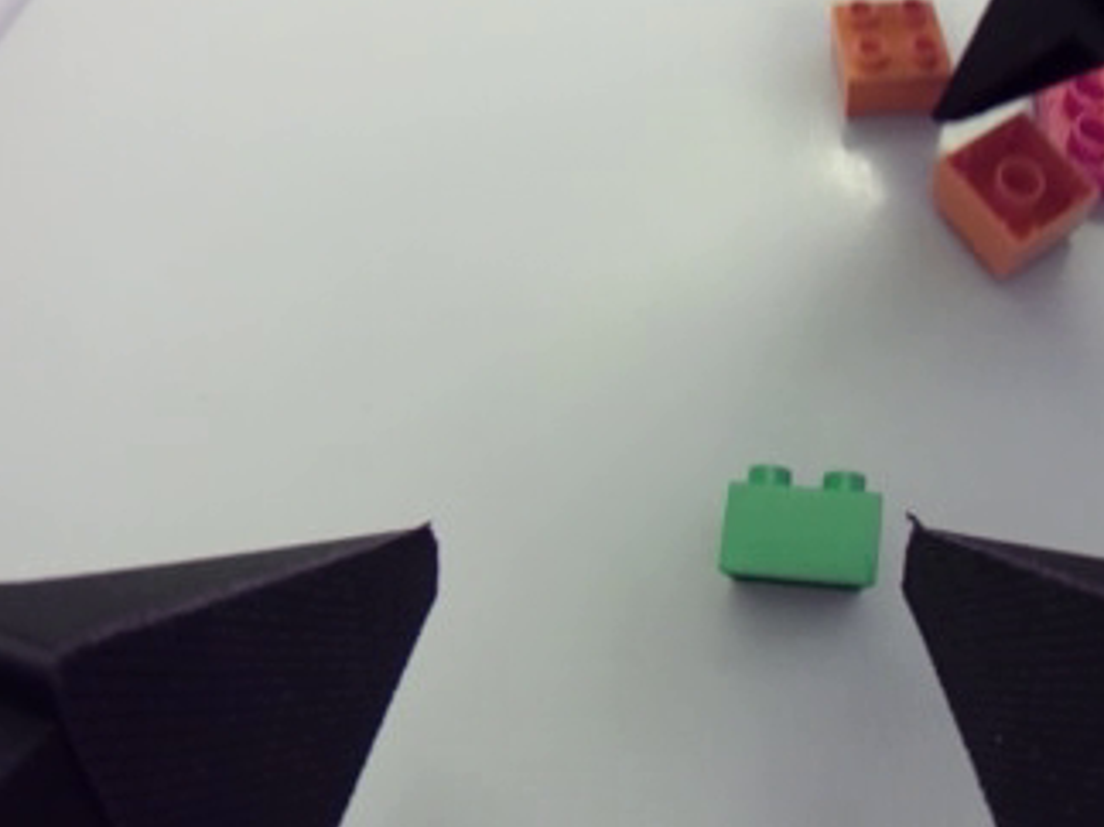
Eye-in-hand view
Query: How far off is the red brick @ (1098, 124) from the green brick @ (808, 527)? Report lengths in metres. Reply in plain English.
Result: The 3D distance between the green brick @ (808, 527) and the red brick @ (1098, 124) comes to 0.146 m.
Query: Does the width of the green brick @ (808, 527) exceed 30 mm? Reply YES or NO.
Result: NO.
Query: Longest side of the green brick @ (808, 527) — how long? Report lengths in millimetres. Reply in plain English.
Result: The true length of the green brick @ (808, 527), not its pixel size, is 32 mm.
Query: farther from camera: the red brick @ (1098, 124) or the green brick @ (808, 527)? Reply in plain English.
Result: As for the red brick @ (1098, 124) and the green brick @ (808, 527), the farther away is the red brick.
